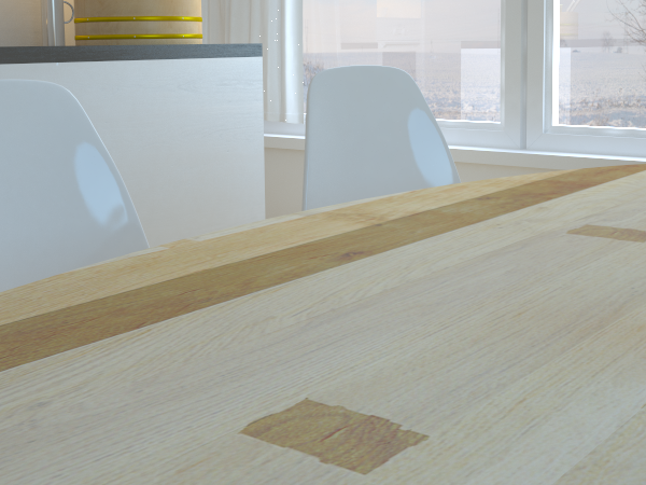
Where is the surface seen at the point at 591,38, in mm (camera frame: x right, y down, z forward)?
(951, -721, 3344)

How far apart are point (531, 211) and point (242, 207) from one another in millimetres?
1683

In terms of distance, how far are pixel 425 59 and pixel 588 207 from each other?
2.60m

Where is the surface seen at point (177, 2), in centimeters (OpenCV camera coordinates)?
(-41, -68, 264)

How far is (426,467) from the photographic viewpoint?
511mm

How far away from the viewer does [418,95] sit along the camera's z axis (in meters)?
2.01

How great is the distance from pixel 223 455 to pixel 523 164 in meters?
3.04

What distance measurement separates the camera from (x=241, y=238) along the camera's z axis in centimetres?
109

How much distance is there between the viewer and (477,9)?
359 centimetres

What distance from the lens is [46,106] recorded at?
143cm

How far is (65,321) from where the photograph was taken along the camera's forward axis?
2.53ft

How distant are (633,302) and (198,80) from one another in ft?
6.49

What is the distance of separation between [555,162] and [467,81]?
1.73 feet

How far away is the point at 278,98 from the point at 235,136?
1.31m

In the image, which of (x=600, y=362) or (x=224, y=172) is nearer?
(x=600, y=362)

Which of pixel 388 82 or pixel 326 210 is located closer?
pixel 326 210

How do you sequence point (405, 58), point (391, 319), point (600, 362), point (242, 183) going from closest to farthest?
1. point (600, 362)
2. point (391, 319)
3. point (242, 183)
4. point (405, 58)

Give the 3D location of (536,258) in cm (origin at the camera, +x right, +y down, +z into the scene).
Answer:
(22, 1, 98)

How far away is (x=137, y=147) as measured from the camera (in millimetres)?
2487

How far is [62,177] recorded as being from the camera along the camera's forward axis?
4.73 ft

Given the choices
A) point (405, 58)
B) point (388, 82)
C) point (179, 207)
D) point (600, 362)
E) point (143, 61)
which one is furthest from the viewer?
point (405, 58)

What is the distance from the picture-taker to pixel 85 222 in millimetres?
1458
